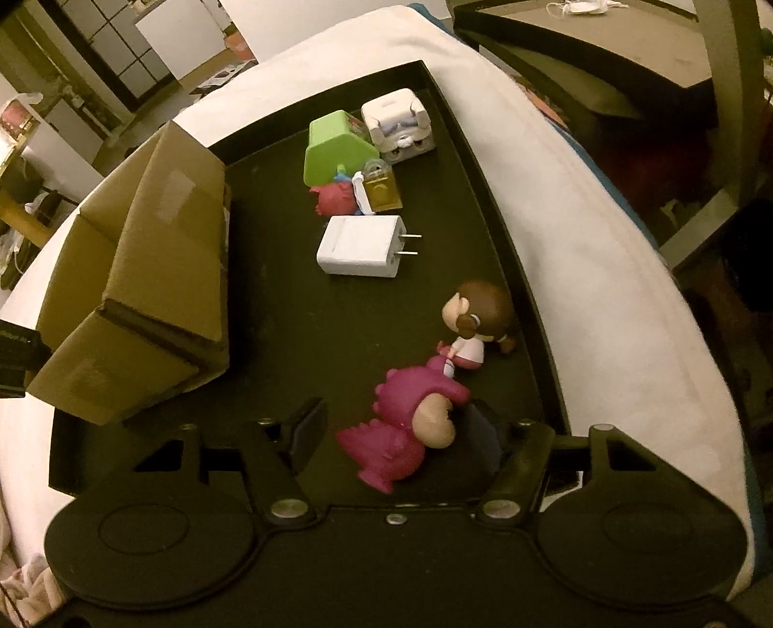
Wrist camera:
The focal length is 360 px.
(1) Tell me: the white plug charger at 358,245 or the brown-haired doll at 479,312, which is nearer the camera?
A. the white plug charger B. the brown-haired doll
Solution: B.
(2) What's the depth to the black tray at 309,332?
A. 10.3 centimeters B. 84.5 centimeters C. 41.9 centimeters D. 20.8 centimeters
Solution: D.
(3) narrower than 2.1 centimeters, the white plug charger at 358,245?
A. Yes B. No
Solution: B.
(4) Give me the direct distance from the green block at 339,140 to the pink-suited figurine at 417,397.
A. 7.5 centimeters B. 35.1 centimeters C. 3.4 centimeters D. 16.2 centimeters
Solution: D.
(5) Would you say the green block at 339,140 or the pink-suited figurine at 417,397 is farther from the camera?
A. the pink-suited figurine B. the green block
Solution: B.
